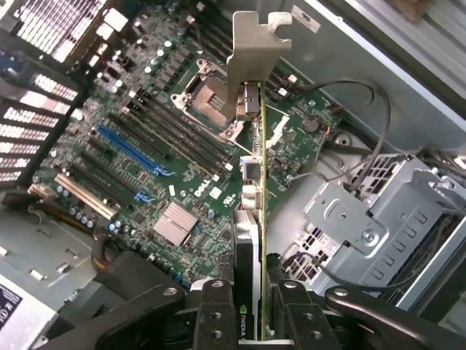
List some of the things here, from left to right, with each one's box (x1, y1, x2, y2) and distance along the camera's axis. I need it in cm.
- black cable: [1, 190, 41, 211], 30.5 cm
- green motherboard: [36, 5, 338, 284], 36.6 cm
- black cable: [91, 230, 119, 271], 31.0 cm
- black cable: [283, 79, 376, 108], 32.5 cm
- black cable: [323, 141, 372, 156], 39.0 cm
- black cable: [349, 88, 391, 192], 29.5 cm

